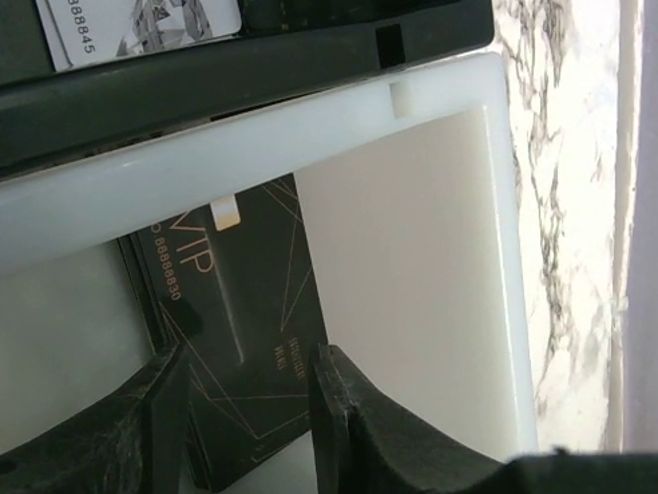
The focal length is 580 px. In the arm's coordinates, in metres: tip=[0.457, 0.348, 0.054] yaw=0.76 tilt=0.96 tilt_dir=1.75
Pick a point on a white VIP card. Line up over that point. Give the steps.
White VIP card: pixel (121, 4)
Going straight down, the gripper lands at: (206, 339)
Gap right in the picture: about -0.021 m
Gap up in the picture: about 0.089 m
Picture right, in the arm's axes = (cos(yaw), sin(yaw)) = (cos(0.76), sin(0.76)) = (0.725, 0.689)
Picture up, in the arm's axes = (-sin(yaw), cos(yaw)) = (-0.689, 0.725)
Move = gap right * picture right + gap up * picture up = -0.021 * (0.725, 0.689) + 0.089 * (-0.689, 0.725) = (-0.077, 0.050) m
New position = tip + move = (0.457, 0.348) + (-0.077, 0.050) = (0.380, 0.398) m
Distance to move = sqrt((-0.077)^2 + 0.050^2) = 0.092 m
Lined up already (within 0.02 m)? 0.092 >= 0.02, so no
